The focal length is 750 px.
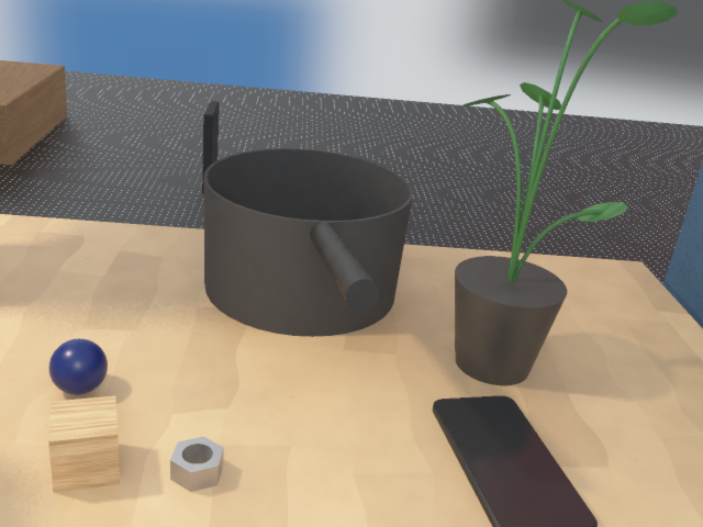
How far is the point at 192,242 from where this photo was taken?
0.837 metres

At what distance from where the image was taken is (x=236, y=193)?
78.5 cm

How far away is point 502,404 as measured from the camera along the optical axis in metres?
0.605

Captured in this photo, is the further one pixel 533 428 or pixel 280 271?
pixel 280 271

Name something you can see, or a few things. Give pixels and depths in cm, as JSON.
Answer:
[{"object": "block", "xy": [84, 444], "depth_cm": 46.9}, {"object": "pot", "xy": [280, 251], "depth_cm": 64.3}, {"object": "ball", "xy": [78, 367], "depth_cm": 54.7}, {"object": "nut", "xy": [197, 455], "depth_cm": 51.4}]

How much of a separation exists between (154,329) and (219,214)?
118 mm

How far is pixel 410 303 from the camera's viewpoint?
0.760 metres

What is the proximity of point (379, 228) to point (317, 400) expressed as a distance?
0.161 metres

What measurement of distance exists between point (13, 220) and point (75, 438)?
459mm

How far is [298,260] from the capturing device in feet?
2.118

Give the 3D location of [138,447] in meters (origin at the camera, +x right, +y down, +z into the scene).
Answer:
(-0.150, 0.130, 0.525)

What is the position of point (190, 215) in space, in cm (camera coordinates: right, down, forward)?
(-61.1, -18.1, 282.8)

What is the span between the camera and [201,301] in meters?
0.720

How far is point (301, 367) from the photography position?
25.07 inches

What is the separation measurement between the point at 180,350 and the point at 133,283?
13.1 cm

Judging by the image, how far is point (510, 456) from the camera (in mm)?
548

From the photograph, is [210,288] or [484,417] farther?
[210,288]

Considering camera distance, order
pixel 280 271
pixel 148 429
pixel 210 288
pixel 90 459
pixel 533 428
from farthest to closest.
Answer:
pixel 210 288, pixel 280 271, pixel 533 428, pixel 148 429, pixel 90 459
